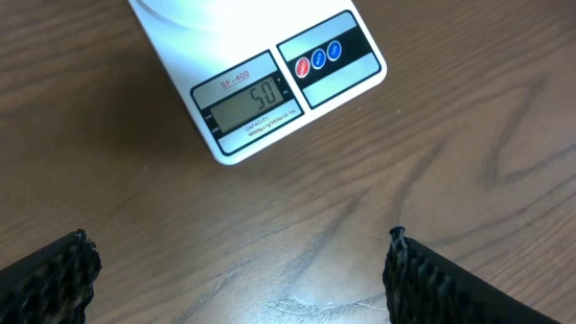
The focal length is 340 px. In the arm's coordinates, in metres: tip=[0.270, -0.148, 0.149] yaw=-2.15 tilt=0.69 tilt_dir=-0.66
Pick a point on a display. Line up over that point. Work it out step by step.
Display: pixel (252, 105)
Going straight down, the gripper lands at: (226, 230)
Error right in the image ~ 0.016 m
Error up in the image ~ 0.089 m
Image right, in the arm's axes = (cos(yaw), sin(yaw)) = (cos(-2.15), sin(-2.15)) = (-0.547, -0.837)
Image up, in the arm's axes = (-sin(yaw), cos(yaw)) = (0.837, -0.547)
Move = error right * image right + error up * image up = 0.016 * (-0.547, -0.837) + 0.089 * (0.837, -0.547) = (0.066, -0.062) m
Target = tip + move = (0.270, -0.148) + (0.066, -0.062) = (0.336, -0.210) m
Distance to move = sqrt(0.066**2 + (-0.062)**2) = 0.091 m
Lined up to begin with (within 0.02 m)? 0.091 >= 0.02, so no
